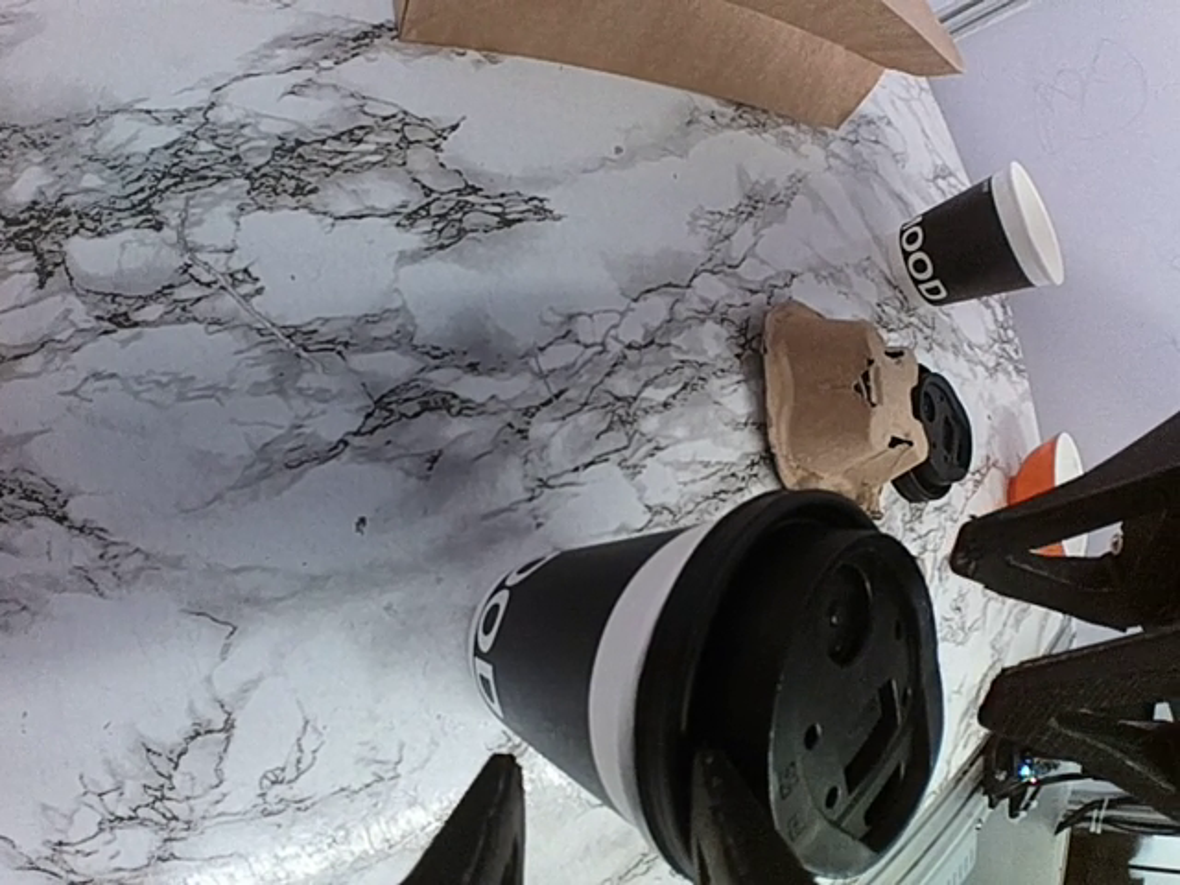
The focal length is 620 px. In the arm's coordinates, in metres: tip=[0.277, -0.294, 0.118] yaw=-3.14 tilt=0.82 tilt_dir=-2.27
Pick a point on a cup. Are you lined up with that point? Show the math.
Cup: at (985, 244)
Spot straight below the gripper: (409, 673)
Offset right in the image ≈ 0.315 m
Offset up in the image ≈ 0.218 m
Image right, in the arm's axes = (cos(yaw), sin(yaw)) = (cos(-3.14), sin(-3.14)) = (-1.000, -0.002)
Image up, in the arm's axes = (-sin(yaw), cos(yaw)) = (0.002, -1.000)
Move = offset right × image right + offset up × image up = 0.315 × (-1.000, -0.002) + 0.218 × (0.002, -1.000) = (-0.315, -0.219) m
Target = tip + move = (0.277, -0.294) + (-0.315, -0.219) = (-0.038, -0.513) m
Length of the move = √((-0.315)² + (-0.219)²) = 0.384 m
Lined up (within 0.02 m)? 0.384 ≥ 0.02, so no
